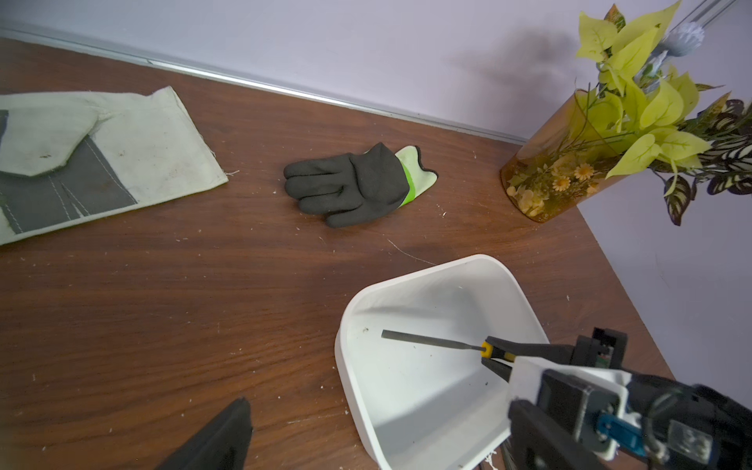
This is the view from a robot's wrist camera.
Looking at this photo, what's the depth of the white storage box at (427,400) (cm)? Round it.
29 cm
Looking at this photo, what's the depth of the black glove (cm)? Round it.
35 cm
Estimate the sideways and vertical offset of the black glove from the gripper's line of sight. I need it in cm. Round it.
Left by 4 cm / up by 1 cm
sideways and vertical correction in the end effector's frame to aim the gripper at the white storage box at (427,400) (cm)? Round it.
Right by 6 cm / down by 18 cm
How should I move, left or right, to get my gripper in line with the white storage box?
Right
